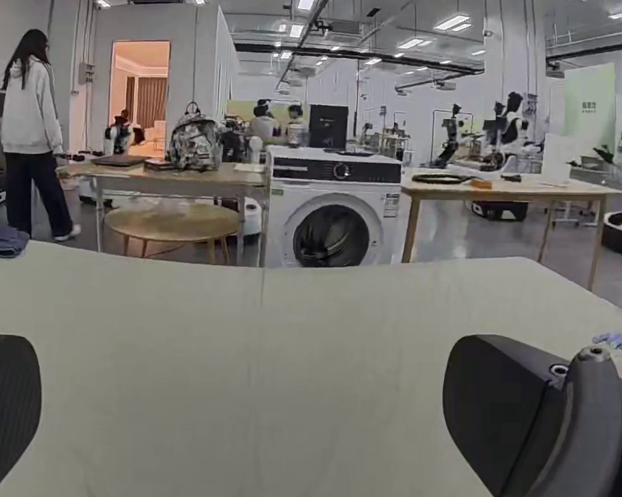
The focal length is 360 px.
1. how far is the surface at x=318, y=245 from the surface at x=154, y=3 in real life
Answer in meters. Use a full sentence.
The segment joining the surface at x=154, y=3 and the surface at x=318, y=245 has a length of 6.025 m.
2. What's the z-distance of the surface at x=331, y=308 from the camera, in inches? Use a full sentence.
The depth of the surface at x=331, y=308 is 34.3 in.
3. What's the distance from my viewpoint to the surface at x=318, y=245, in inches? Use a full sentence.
The camera is separated from the surface at x=318, y=245 by 65.5 in.
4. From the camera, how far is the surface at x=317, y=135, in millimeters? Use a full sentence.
Seen from the camera, the surface at x=317, y=135 lies at a depth of 7882 mm.
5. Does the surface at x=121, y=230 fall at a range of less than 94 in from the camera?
Yep.
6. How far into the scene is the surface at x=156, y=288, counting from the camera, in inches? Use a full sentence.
The surface at x=156, y=288 appears at a camera distance of 33.3 in.
